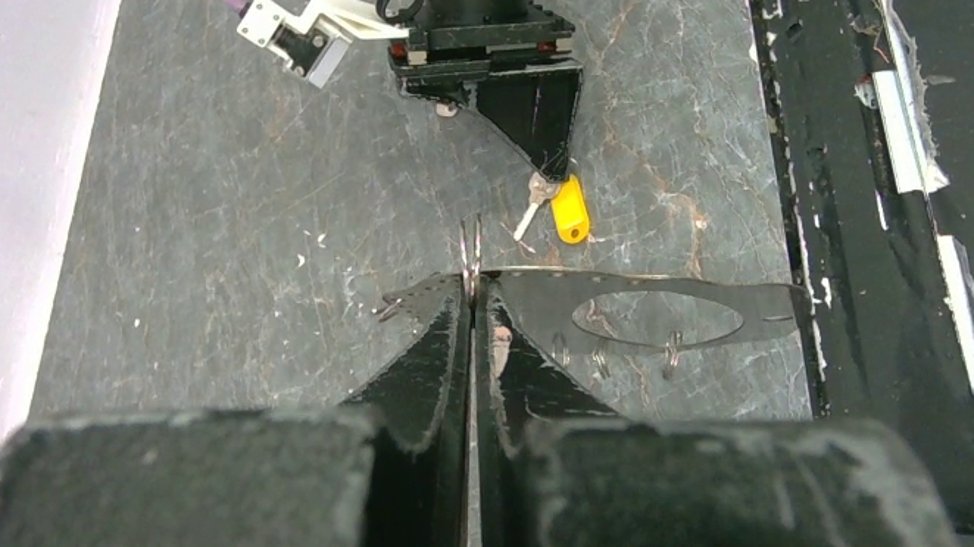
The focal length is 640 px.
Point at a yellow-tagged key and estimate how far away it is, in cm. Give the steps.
Position in the image: (570, 209)
Edge pixels: (562, 183), (577, 243)
Size in pixels = √((577 − 562)² + (243 − 183)²) = 62 px
Physical size ≈ 4.0 cm
Distance from the camera = focal length × physical size ÷ size in pixels = 640 × 4.0 ÷ 62 = 41.3 cm
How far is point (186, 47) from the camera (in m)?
0.680
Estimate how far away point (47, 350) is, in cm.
64.3
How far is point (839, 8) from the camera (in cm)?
36.0
